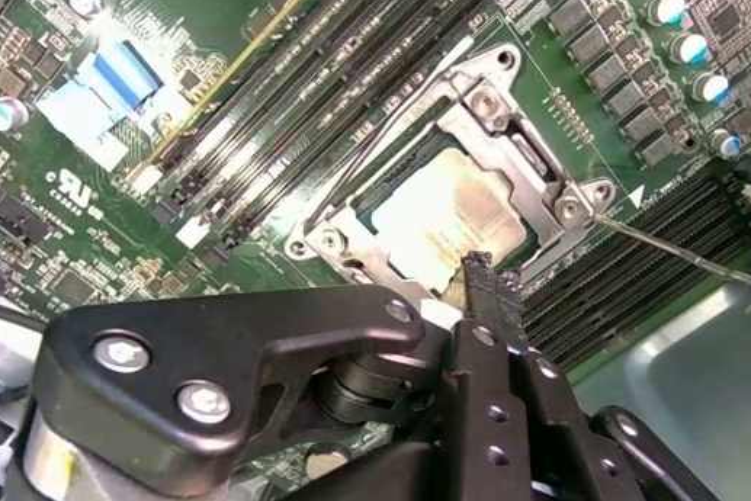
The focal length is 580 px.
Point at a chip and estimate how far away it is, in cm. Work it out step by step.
Pixel: (587, 48)
Opposite edges: (572, 57), (605, 35)
Apparent size = sqrt((605 - 572)**2 + (57 - 35)**2) = 40 px
Actual size ~ 1.1 cm
Depth = focal length * actual size / apparent size = 580 * 1.1 / 40 = 15.9 cm
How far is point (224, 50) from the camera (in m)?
0.17
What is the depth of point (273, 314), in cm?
9.4
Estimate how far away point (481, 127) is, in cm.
18.2
